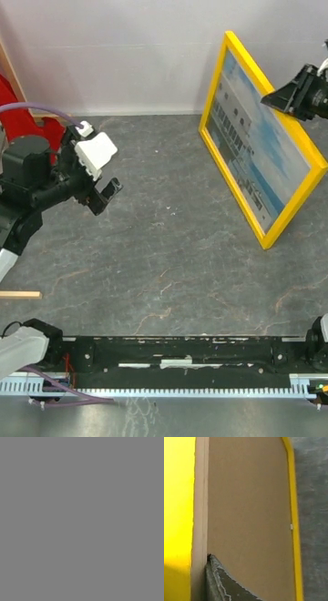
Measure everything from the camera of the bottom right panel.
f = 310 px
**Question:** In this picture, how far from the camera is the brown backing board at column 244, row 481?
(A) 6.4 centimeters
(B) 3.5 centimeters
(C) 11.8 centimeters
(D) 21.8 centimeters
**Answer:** (D)

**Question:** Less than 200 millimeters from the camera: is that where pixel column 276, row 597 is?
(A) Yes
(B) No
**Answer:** (B)

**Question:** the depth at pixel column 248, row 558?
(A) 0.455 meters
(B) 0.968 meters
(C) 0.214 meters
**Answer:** (C)

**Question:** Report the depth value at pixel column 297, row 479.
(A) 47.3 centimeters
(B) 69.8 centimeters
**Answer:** (A)

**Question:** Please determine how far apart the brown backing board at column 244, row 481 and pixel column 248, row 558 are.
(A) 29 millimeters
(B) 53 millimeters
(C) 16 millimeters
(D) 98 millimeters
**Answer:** (B)

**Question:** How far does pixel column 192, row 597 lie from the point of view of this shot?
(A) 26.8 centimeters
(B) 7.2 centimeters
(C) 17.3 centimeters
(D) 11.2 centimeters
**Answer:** (D)

